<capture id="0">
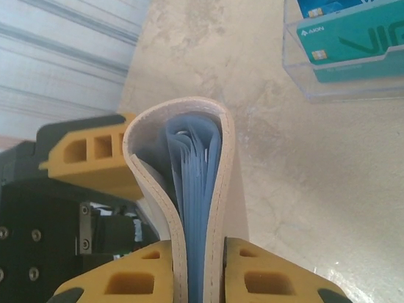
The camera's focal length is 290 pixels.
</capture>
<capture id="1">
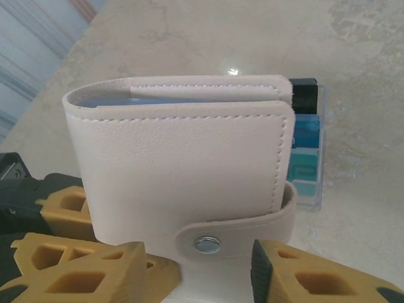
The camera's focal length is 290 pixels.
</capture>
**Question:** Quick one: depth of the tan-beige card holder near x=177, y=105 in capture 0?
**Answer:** I'd say 94 millimetres.

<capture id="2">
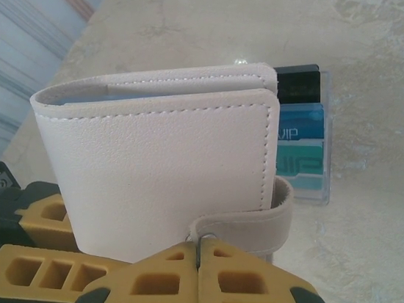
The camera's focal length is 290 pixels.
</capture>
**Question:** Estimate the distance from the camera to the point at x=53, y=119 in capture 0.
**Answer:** Around 642 millimetres.

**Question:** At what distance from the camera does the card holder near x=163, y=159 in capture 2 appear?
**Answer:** 82 millimetres from the camera.

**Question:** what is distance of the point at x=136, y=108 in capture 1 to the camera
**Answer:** Estimated at 83 millimetres.

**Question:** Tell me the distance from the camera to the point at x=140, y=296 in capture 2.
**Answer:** It's roughly 61 millimetres from the lens.

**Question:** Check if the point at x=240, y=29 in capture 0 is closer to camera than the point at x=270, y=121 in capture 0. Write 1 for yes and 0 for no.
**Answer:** 0

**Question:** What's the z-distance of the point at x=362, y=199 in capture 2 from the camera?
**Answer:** 282 millimetres or so.

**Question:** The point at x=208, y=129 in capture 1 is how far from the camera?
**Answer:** 84 millimetres.

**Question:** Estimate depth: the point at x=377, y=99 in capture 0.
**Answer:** Estimated at 221 millimetres.

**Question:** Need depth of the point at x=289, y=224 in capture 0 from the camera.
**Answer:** The depth is 266 millimetres.

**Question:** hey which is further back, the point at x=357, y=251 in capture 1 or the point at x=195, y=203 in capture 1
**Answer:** It's the point at x=357, y=251 in capture 1.

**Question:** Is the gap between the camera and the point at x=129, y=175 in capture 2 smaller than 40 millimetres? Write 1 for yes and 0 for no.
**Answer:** 0

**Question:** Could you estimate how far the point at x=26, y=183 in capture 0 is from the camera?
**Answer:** About 122 millimetres from the camera.

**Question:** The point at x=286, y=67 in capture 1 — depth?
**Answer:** That's 394 millimetres.

